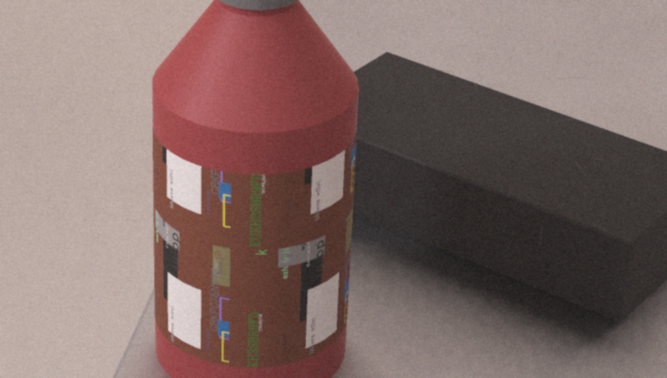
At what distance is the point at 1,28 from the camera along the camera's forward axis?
254.3cm

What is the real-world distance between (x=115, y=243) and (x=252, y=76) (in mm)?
1509

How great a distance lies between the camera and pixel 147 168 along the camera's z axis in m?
2.239

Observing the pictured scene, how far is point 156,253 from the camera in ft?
2.142

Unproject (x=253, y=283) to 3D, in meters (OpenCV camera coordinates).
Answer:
(-0.027, 0.031, 0.632)

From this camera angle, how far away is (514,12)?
93.8 cm

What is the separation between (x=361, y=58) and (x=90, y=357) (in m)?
1.079

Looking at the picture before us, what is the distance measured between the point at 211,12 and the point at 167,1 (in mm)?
2039

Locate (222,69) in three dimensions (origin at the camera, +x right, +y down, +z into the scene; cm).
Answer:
(-3.5, -3.8, 60.6)

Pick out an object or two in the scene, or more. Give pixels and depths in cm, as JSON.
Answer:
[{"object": "box", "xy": [511, 185], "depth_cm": 72.2}]

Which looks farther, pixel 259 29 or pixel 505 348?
pixel 505 348

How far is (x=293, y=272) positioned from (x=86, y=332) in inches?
52.77

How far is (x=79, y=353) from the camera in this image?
191.5 cm

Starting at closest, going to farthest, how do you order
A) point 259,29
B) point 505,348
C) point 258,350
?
point 259,29, point 258,350, point 505,348

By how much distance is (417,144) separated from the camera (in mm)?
746

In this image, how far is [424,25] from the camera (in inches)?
36.25

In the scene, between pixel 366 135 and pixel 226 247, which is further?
pixel 366 135

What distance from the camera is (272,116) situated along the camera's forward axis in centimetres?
60.4
